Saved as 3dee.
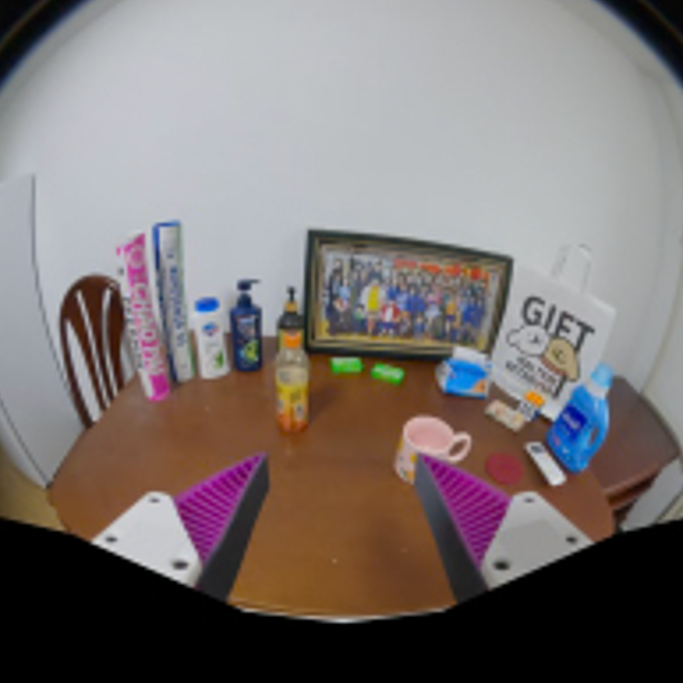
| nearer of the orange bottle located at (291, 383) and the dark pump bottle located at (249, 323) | The orange bottle. |
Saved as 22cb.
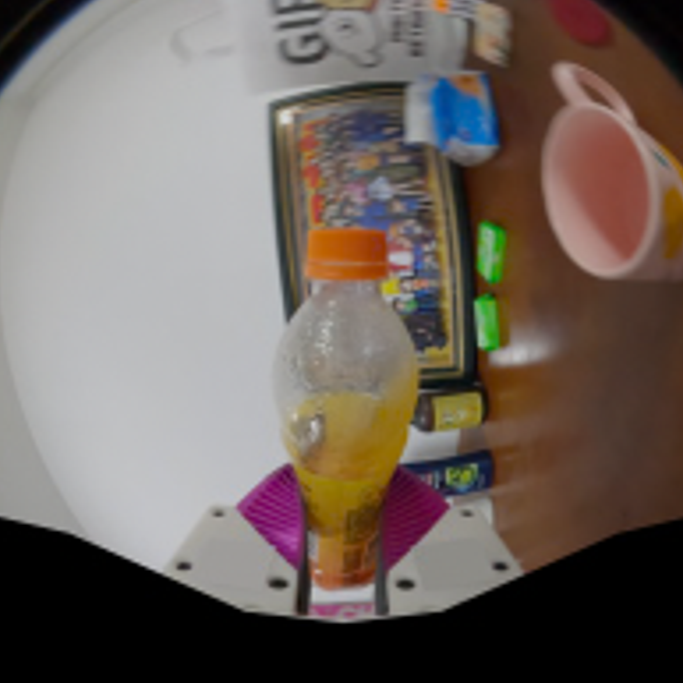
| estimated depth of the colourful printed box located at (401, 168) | 0.49 metres. |
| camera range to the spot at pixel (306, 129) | 0.51 metres. |
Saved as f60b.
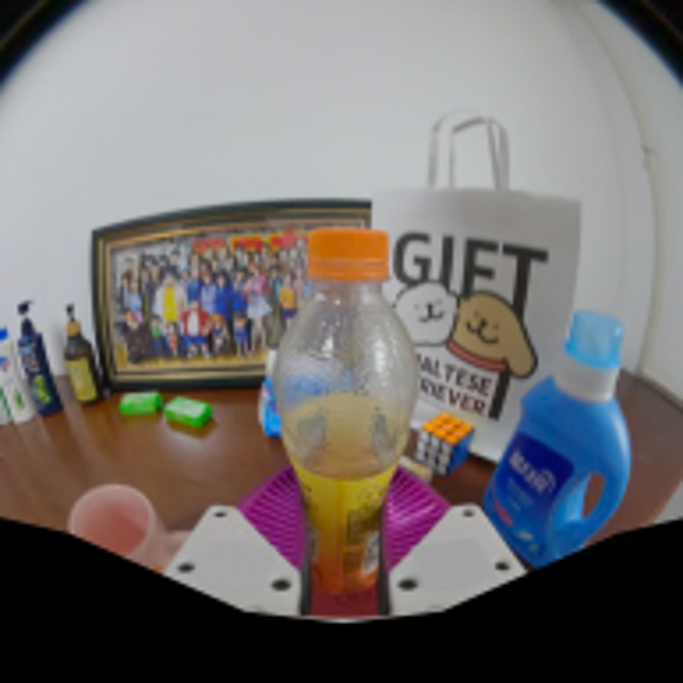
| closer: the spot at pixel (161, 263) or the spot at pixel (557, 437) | The spot at pixel (557, 437). |
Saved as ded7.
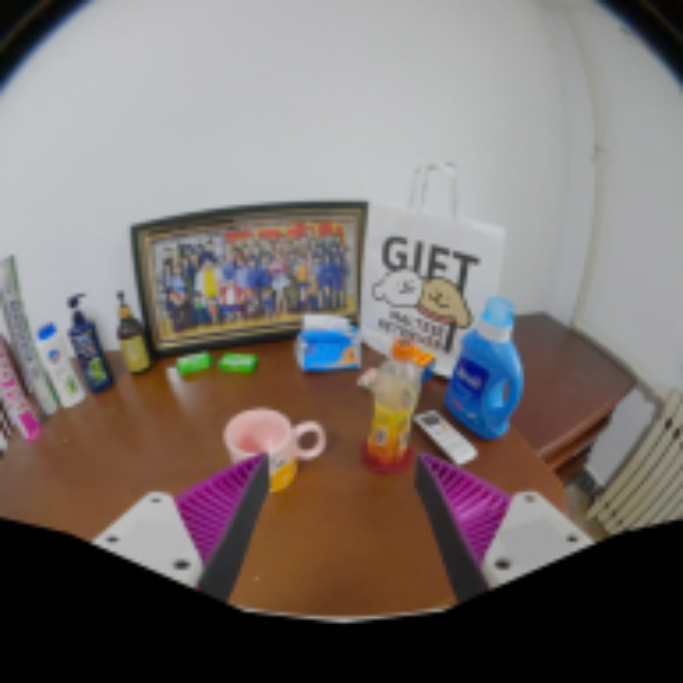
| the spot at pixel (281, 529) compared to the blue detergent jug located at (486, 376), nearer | The spot at pixel (281, 529). |
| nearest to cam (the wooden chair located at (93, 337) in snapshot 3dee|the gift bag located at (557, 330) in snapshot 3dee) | The gift bag. |
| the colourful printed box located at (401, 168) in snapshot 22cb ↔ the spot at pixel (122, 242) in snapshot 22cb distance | 0.70 metres. |
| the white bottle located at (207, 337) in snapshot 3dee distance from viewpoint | 0.71 metres. |
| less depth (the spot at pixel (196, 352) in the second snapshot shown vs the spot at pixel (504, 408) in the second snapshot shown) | The spot at pixel (504, 408) in the second snapshot shown. |
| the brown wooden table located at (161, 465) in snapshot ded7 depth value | 0.44 metres. |
